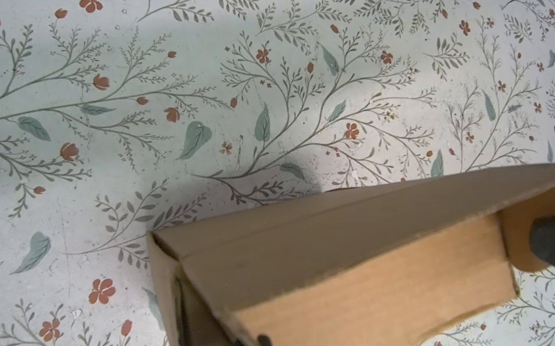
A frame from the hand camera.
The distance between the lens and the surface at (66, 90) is 236 millimeters.
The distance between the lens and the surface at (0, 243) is 210 millimeters.
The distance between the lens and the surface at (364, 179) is 332 millimeters.
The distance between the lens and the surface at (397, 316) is 141 millimeters.
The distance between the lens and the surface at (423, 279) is 147 millimeters.
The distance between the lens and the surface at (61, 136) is 232 millimeters.
